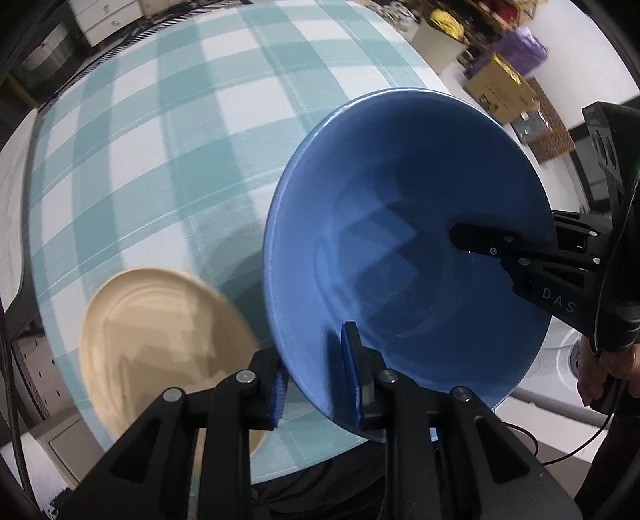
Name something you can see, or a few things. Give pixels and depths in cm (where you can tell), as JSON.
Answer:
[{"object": "large blue bowl", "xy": [400, 224], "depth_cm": 15.9}, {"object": "cardboard box", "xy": [500, 88]}, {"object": "beige plate", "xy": [160, 340], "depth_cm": 18.5}]

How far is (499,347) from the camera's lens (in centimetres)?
12.8

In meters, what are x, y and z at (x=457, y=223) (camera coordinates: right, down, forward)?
(0.101, -0.030, 0.156)

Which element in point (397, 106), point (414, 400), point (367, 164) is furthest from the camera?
point (367, 164)

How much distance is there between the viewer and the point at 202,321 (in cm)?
19.1

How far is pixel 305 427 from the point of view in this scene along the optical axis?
0.21 m

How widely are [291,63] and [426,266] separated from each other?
29.8cm

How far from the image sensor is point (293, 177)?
3.23 inches

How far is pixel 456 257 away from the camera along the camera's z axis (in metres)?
0.17

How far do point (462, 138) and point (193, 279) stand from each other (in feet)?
0.67

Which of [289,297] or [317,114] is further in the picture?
[317,114]

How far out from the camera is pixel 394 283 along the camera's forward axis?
6.46 inches

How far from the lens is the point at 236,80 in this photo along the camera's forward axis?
22.6 cm

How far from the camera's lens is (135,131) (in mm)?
199

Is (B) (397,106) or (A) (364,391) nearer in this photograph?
(A) (364,391)

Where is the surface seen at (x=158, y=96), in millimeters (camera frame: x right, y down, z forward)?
(-204, -215, 206)

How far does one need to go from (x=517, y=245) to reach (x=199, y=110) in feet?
1.06

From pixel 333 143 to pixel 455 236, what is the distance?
11.5 centimetres
